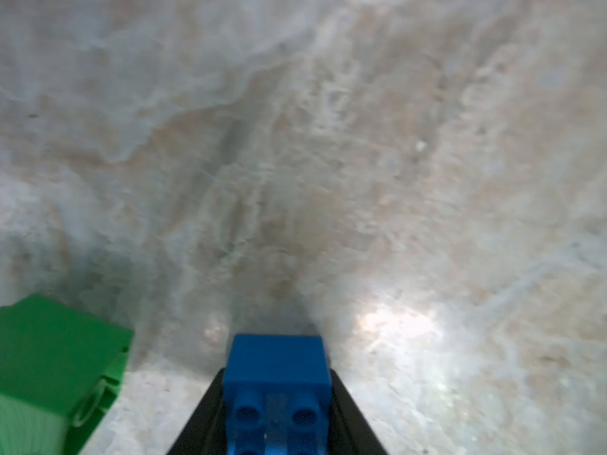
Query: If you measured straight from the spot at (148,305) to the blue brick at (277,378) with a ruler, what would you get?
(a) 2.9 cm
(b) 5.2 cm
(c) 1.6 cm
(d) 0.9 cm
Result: b
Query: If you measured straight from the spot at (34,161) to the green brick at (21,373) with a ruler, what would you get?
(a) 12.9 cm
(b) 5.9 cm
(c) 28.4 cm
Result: b
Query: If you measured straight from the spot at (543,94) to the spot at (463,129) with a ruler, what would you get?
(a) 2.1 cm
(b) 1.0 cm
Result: a
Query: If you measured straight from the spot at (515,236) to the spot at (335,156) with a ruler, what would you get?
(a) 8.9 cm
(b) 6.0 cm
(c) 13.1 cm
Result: b
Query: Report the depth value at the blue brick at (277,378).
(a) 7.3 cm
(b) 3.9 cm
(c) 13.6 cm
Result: a
